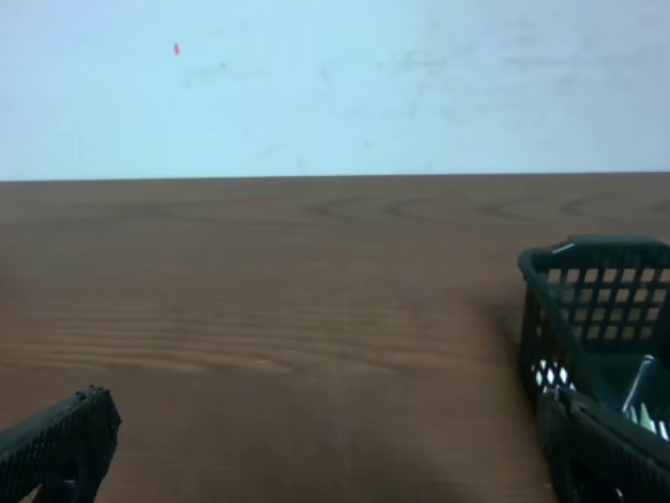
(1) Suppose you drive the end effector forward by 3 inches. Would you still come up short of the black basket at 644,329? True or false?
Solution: true
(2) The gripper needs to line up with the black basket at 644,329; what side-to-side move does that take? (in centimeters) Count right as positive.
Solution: 22.0
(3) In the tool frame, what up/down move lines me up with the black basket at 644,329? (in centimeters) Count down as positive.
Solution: 11.0
